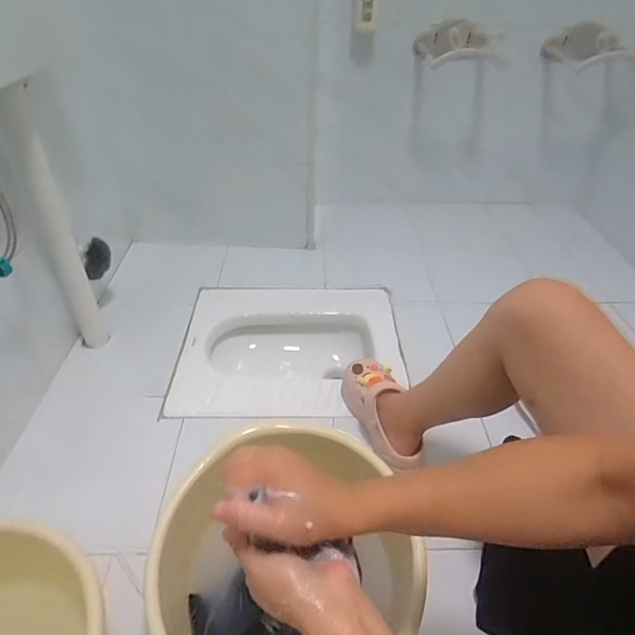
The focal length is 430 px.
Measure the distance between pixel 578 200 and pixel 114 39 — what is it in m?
1.737

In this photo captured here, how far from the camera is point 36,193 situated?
808 millimetres

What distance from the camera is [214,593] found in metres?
0.641

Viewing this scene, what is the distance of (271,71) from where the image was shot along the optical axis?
124.6 cm

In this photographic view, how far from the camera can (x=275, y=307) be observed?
3.828 feet

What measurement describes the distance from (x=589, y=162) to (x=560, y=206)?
204 millimetres

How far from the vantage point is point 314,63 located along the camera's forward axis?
1.238 meters

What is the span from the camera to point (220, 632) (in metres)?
0.608

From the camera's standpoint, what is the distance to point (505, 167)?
5.165ft

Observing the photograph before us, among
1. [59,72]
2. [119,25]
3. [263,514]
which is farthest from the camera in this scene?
[59,72]

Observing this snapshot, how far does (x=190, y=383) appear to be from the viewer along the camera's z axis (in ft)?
3.191

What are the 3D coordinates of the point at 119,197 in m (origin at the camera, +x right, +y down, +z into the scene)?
(-0.679, -0.412, 1.458)

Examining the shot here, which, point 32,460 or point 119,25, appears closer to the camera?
point 32,460

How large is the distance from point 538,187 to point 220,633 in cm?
168.8

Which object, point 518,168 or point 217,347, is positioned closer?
point 217,347

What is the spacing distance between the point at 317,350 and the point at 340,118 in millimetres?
841

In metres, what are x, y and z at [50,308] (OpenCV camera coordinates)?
(-0.563, -0.019, 0.911)

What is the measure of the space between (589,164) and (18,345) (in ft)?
5.961

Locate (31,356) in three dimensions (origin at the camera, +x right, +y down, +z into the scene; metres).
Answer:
(-0.579, 0.079, 0.882)

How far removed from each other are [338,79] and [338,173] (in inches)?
15.28

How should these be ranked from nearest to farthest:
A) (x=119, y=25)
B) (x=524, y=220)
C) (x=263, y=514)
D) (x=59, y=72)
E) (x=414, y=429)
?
1. (x=263, y=514)
2. (x=414, y=429)
3. (x=119, y=25)
4. (x=59, y=72)
5. (x=524, y=220)

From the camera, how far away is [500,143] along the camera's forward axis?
148.7cm

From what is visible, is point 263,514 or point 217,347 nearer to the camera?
point 263,514
